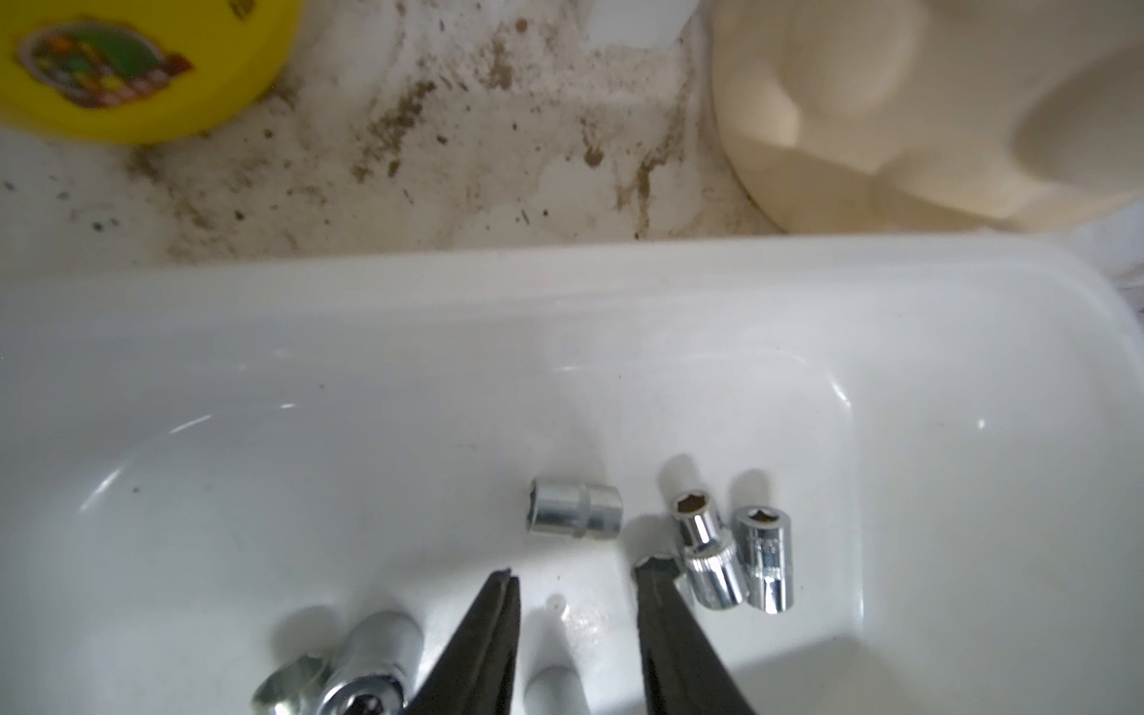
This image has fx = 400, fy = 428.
Q: wondering how long the short socket at pixel [573, 507] is
A: approximately 2.9 cm
Q: How much distance lies between the yellow container at pixel [123, 67] and the cream pot at pixel [868, 123], point to point?
A: approximately 12.0 cm
Q: Find the distance between the yellow container at pixel [123, 67] and the camera.
A: approximately 5.8 cm
Q: What is the depth value of the cream pot at pixel [868, 123]?
A: approximately 7.4 cm
